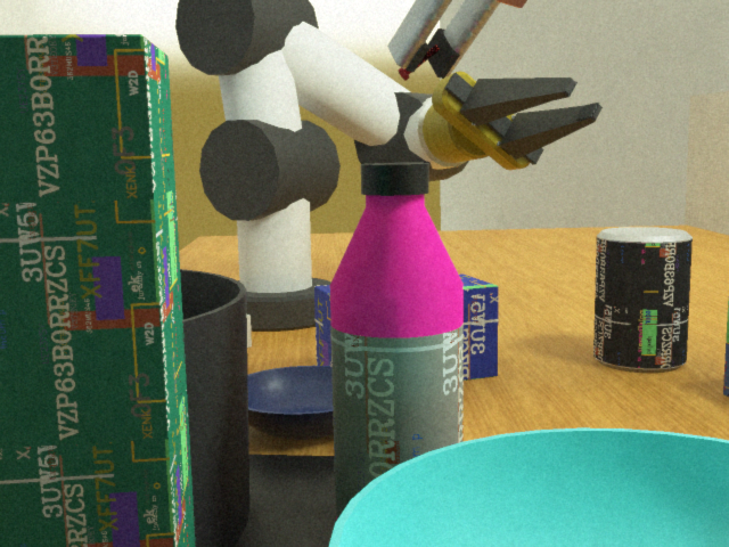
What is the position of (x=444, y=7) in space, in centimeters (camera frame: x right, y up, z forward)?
(4.8, 15.8, 48.9)

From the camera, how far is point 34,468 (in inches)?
9.53

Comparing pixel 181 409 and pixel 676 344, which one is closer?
pixel 181 409

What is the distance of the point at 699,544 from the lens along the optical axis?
0.318m

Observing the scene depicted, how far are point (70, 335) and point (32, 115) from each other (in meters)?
0.063

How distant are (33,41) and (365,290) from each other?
0.167 m

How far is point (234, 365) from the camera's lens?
0.377m

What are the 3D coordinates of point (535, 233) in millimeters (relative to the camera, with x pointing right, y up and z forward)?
(335, 79, 1606)

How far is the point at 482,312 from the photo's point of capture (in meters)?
0.641

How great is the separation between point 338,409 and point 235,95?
0.527m

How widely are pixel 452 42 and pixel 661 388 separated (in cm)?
30.2

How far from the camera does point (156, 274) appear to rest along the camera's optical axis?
0.237m

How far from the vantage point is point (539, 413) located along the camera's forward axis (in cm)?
56.7

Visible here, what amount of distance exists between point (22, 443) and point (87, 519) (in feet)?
0.098

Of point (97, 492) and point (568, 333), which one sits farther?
point (568, 333)

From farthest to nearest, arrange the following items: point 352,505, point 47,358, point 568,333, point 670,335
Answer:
point 568,333 > point 670,335 > point 352,505 > point 47,358

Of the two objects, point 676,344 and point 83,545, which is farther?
point 676,344

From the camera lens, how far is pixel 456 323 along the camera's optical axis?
0.357m

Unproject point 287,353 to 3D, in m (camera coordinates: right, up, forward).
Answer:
(-0.069, -0.072, 0.736)

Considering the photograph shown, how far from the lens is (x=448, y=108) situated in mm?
780

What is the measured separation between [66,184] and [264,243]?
0.603 metres

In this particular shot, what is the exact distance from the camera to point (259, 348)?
0.758 metres

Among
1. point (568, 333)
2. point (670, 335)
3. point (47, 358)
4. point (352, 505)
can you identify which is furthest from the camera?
point (568, 333)
